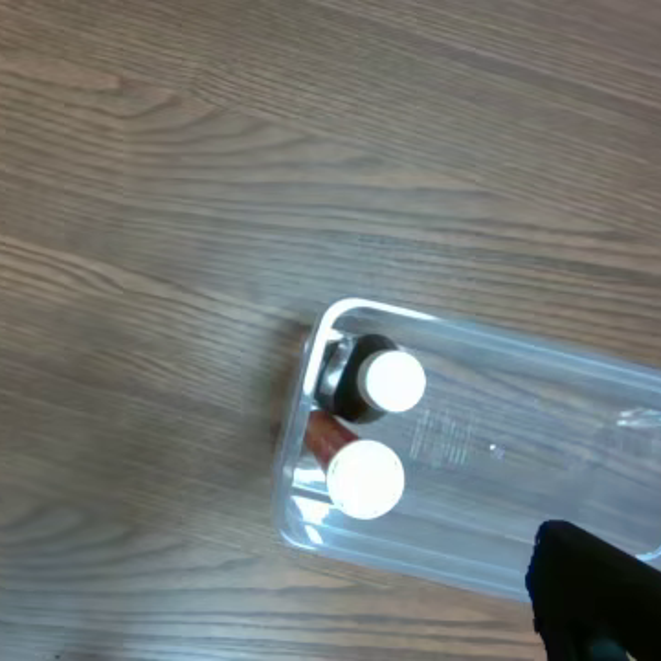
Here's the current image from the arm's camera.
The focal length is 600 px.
Would a move to the left bring the gripper in line with the container at (x=553, y=432)?
A. Yes B. No
B
After going 100 mm forward, am I still short of the container at (x=553, y=432)?
A. Yes B. No
A
